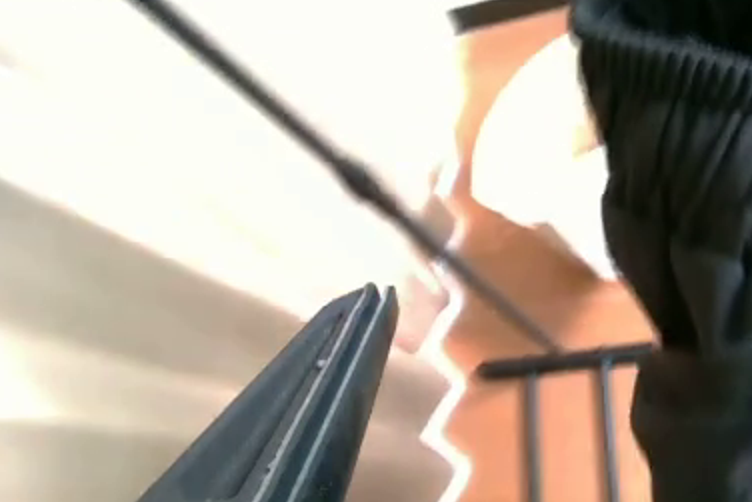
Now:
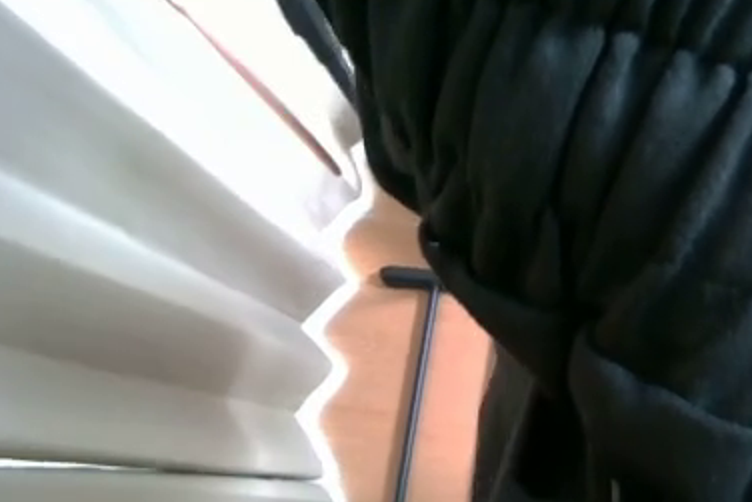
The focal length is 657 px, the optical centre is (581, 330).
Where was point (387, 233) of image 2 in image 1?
[478, 328]
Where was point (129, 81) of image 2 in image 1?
[236, 267]
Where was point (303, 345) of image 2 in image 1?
[427, 455]
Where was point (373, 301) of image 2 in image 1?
[478, 397]
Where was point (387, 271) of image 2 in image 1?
[484, 366]
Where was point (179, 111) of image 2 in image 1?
[279, 278]
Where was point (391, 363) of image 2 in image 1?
[506, 452]
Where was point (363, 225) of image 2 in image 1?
[456, 327]
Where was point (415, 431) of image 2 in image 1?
out of view
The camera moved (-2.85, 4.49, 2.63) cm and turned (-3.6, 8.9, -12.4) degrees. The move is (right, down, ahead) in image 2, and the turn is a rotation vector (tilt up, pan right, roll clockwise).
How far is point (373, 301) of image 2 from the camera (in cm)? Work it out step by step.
Match in image 1: (478, 397)
Lens distortion: small
Corrected for the turn = (478, 397) rotated by (3.6, -8.9, 12.4) degrees = (363, 322)
Shift in y = 322 - 301 = 21 px
Pixels from centre = 322 - 330 = -8 px
Depth = (focal length · move down - pixels from centre · move ahead) / shift = (657 · 4.49 - (-8) · 2.63) / 21 = (2949.93 - (-21.04)) / 21 = 2970.97 / 21 = 141.5 cm
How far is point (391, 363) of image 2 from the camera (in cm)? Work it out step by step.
Match in image 1: (506, 452)
Lens distortion: small
Corrected for the turn = (506, 452) rotated by (3.6, -8.9, 12.4) degrees = (381, 383)
Shift in y = 383 - 363 = 20 px
Pixels from centre = 383 - 330 = 53 px
Depth = (focal length · move down - pixels from centre · move ahead) / shift = (657 · 4.49 - 53 · 2.63) / 20 = (2949.93 - 139.39) / 20 = 2810.54 / 20 = 140.5 cm
